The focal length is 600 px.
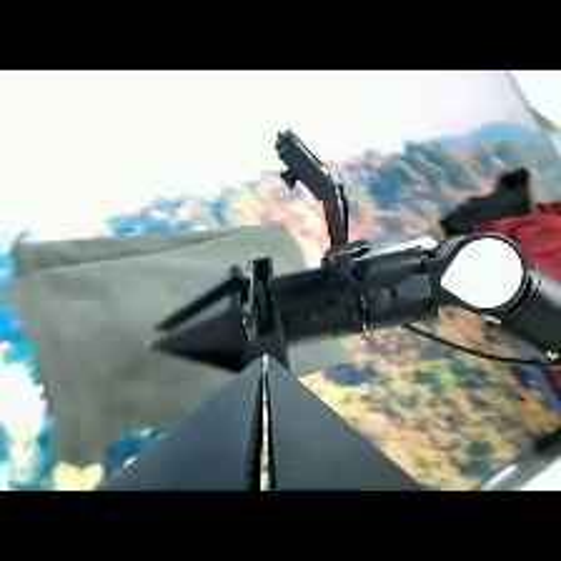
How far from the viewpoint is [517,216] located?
888 millimetres

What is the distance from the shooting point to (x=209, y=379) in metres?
0.610

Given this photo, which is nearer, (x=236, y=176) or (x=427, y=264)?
(x=427, y=264)

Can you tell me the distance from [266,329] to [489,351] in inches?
18.96

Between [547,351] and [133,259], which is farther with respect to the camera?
[133,259]

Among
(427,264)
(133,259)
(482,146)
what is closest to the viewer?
(427,264)

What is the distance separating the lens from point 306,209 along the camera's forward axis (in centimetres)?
74.7

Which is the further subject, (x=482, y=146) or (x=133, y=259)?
(x=482, y=146)

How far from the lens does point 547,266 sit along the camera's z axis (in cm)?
80.0

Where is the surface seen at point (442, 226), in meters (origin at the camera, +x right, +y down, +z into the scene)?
(0.254, -0.090, 0.847)

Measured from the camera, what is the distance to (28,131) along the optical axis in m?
0.618

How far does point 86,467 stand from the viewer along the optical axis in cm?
53.3

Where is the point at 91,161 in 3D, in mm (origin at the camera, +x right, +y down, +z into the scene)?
(-180, -137, 637)

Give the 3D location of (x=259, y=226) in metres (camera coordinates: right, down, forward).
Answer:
(-0.003, -0.074, 0.703)

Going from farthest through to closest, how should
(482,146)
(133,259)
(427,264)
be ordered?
(482,146) > (133,259) > (427,264)

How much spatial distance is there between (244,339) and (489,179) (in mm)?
657

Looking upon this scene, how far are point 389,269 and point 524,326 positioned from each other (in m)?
0.108

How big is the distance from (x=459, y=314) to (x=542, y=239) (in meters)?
0.154

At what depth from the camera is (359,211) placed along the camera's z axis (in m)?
0.785

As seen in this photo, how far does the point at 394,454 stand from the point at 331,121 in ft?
1.456

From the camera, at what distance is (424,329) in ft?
2.508

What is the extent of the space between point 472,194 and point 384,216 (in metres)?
0.187

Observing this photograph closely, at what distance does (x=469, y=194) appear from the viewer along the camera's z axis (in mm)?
899
